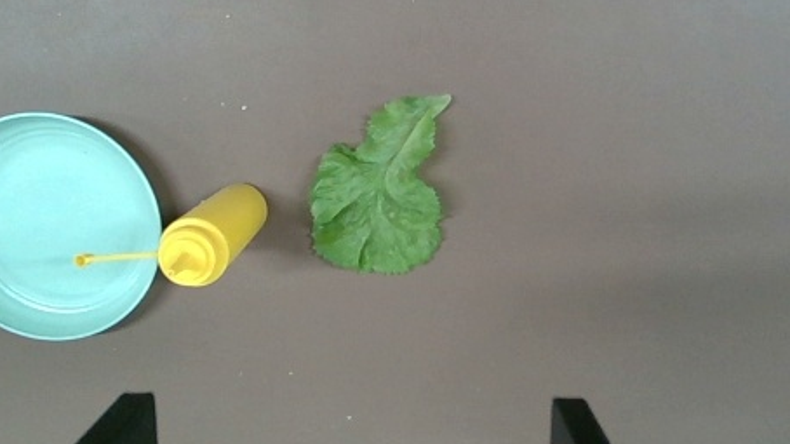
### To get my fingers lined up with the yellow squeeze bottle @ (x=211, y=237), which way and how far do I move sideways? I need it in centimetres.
11.4 cm to the left

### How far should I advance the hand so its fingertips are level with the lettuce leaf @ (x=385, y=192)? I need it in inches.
Approximately 16.1 in

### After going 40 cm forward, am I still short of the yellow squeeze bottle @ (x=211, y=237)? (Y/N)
N

